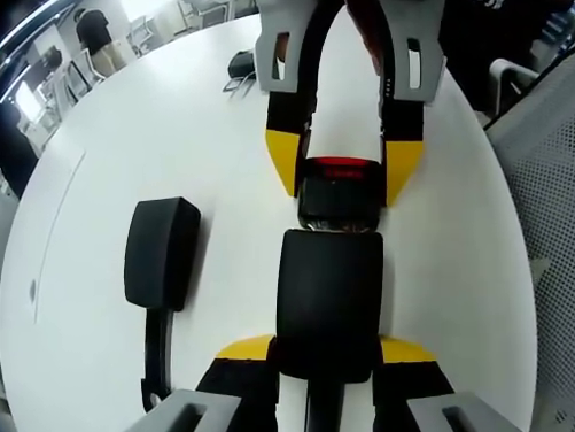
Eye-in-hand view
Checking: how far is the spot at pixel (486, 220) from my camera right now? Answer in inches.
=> 5.0
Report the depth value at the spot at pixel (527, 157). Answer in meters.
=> 0.132
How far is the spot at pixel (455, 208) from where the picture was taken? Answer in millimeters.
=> 137
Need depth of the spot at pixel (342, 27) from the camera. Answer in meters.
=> 0.310
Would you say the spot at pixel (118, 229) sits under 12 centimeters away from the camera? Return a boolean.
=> false
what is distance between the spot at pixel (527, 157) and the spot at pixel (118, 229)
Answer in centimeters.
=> 38.6
